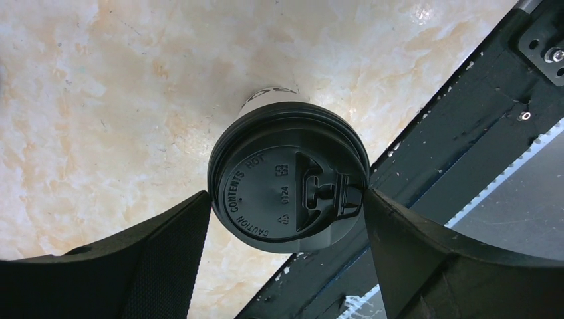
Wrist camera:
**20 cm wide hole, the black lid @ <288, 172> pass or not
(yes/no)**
Yes.

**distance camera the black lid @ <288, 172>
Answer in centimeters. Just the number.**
14.5

